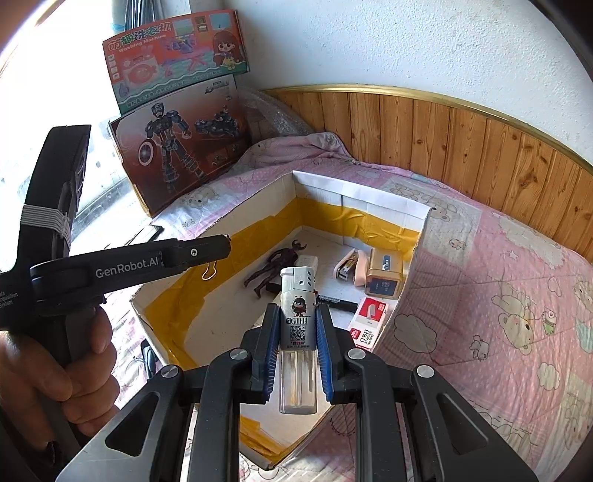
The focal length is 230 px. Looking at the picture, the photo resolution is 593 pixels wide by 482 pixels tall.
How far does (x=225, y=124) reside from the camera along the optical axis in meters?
0.658

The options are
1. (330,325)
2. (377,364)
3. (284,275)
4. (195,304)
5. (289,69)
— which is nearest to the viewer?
(377,364)

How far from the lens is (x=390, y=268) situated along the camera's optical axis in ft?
0.899

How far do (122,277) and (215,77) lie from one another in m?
0.774

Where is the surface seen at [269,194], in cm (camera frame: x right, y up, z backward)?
(-4.0, 8.5, -33.2)

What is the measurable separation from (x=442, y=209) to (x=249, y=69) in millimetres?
779

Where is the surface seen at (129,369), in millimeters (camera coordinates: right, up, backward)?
(-267, -188, -256)

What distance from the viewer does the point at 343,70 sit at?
0.455 metres

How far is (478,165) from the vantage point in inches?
14.91

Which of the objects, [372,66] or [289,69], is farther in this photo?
[289,69]

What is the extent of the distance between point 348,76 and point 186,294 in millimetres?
621

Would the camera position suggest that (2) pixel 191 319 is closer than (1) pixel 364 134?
Yes

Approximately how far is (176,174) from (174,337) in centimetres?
52.9

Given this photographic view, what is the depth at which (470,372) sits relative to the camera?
191mm

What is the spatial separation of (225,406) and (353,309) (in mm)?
256

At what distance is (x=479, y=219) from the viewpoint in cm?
37.6

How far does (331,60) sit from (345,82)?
0.257ft

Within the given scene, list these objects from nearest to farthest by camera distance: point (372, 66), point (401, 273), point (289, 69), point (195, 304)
point (401, 273) < point (195, 304) < point (372, 66) < point (289, 69)

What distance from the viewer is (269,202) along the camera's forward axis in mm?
339

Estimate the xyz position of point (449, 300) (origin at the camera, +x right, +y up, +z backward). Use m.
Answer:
(0.222, -0.071, -0.272)

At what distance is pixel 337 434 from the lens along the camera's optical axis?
0.183m

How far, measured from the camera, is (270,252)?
0.383 metres

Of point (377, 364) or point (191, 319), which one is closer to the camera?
point (377, 364)
